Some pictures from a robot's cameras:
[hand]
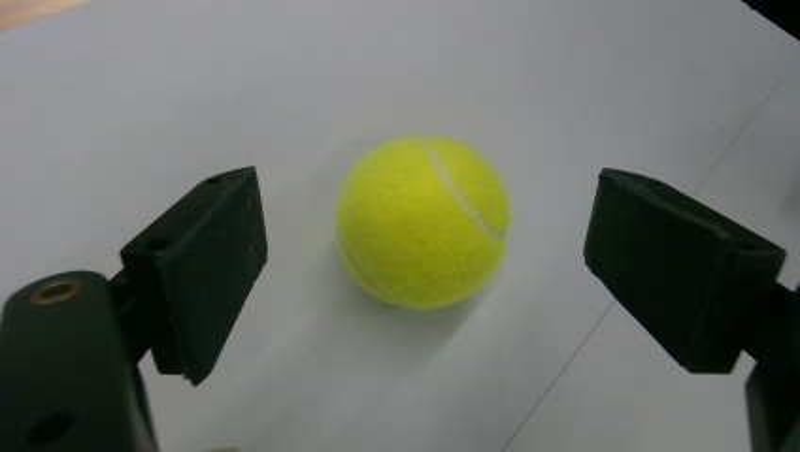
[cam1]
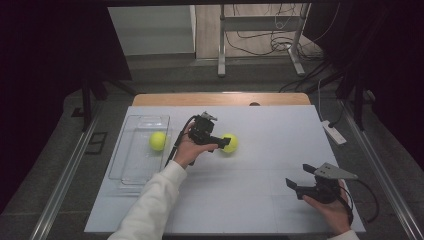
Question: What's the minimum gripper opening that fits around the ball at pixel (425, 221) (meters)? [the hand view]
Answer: Roughly 0.062 m.

